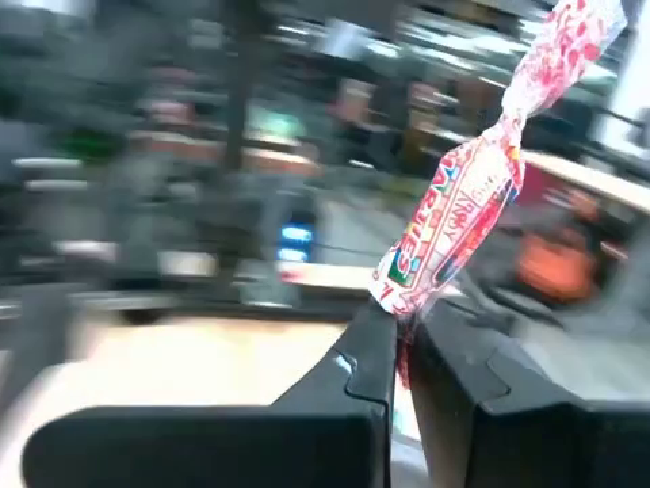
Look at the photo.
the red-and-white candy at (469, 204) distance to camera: 0.085 m
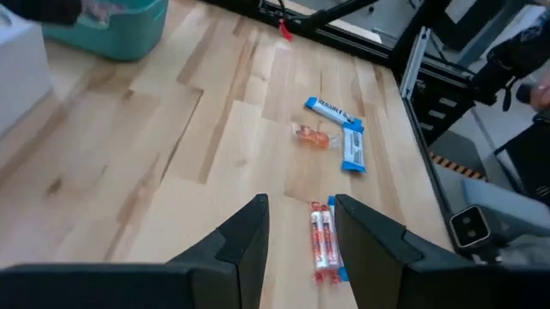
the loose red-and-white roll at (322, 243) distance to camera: 0.288 m
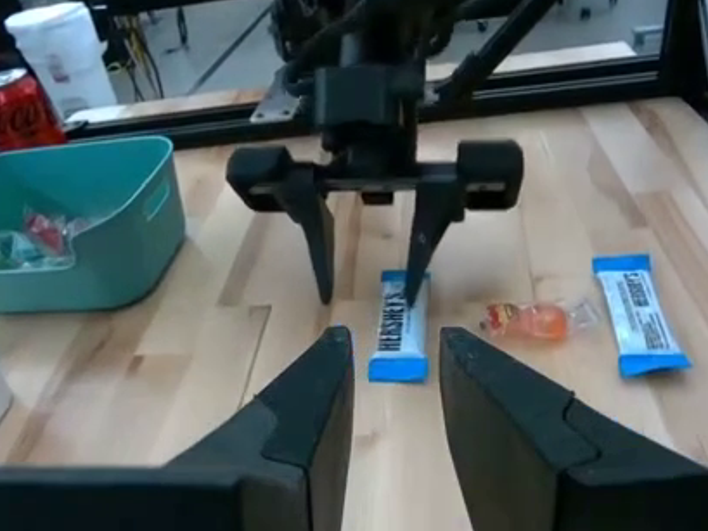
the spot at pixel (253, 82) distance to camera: 3.293 m
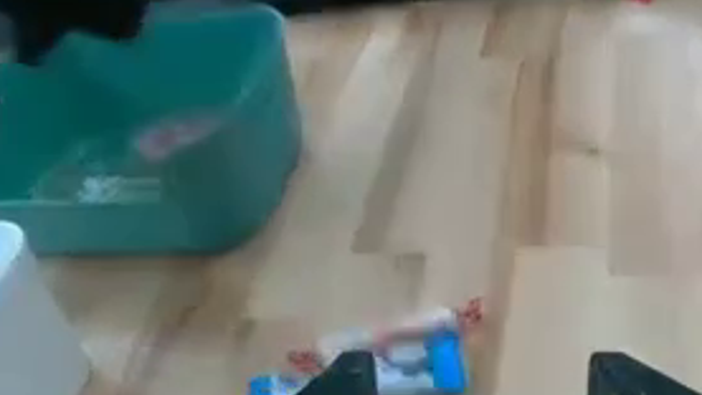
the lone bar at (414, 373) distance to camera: 0.336 m
